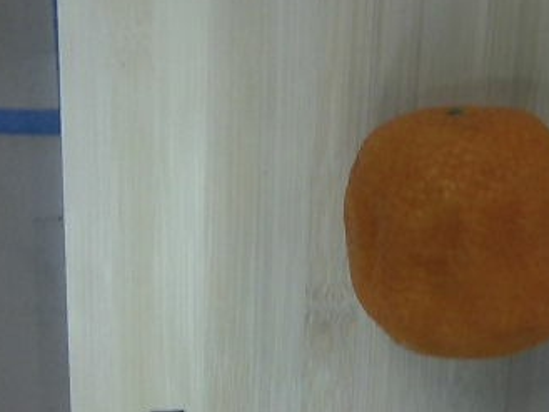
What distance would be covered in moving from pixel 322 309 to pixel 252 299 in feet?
0.09

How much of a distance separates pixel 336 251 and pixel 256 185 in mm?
37

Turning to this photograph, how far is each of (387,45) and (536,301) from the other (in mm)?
101

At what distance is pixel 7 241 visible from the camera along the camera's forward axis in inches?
12.55

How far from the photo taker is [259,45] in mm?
266

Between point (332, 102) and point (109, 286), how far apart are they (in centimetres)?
11.2

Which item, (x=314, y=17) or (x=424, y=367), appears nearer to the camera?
(x=314, y=17)

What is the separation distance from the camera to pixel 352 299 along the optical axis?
0.29 metres

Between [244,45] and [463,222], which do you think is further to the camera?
[244,45]

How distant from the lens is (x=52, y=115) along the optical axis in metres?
0.30

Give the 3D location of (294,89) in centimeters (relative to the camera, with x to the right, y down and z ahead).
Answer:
(0.7, -4.1, 26.7)

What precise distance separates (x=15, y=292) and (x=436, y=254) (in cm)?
19.0

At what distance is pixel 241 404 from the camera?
12.10 inches

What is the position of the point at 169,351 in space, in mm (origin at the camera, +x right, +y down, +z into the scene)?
(-40, 55, 307)

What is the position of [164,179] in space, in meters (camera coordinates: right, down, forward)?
(-0.040, -0.010, 0.287)

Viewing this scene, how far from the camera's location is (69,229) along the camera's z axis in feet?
0.99

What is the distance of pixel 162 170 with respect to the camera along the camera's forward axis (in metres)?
0.29

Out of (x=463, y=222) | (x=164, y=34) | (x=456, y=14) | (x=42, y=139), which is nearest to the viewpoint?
(x=463, y=222)

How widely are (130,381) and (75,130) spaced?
0.10 m

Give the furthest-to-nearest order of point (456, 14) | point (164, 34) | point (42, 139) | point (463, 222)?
point (42, 139) > point (164, 34) > point (456, 14) > point (463, 222)

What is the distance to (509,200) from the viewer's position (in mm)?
200

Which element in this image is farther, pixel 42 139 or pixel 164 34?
pixel 42 139

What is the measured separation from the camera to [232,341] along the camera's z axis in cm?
30.0
